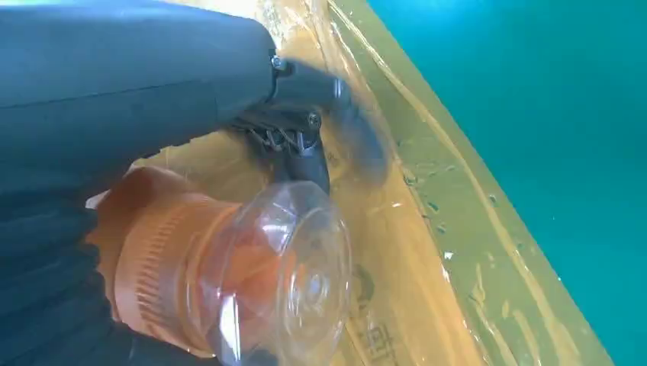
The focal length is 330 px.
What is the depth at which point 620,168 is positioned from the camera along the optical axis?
0.137 meters

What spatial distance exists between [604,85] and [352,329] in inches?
6.20

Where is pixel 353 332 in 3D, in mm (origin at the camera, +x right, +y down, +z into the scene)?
(12, 68, 148)

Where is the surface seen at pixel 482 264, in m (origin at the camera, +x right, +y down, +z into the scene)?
(0.068, 0.035, 0.143)

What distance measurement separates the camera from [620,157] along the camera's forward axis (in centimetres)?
13.8

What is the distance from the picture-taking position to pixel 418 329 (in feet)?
0.463

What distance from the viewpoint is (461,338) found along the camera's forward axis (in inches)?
5.31

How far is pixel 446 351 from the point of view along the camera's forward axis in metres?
0.135

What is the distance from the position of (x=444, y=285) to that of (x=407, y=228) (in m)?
0.031

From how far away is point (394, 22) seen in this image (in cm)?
20.0

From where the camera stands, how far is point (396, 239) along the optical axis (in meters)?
0.159

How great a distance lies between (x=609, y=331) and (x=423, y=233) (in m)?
0.076

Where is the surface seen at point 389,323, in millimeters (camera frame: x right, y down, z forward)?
(27, 62, 145)

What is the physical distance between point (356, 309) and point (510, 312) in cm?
6.4

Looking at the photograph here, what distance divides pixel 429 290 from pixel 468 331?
0.072 ft

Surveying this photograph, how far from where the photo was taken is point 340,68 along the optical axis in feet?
0.644

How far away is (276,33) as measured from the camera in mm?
238
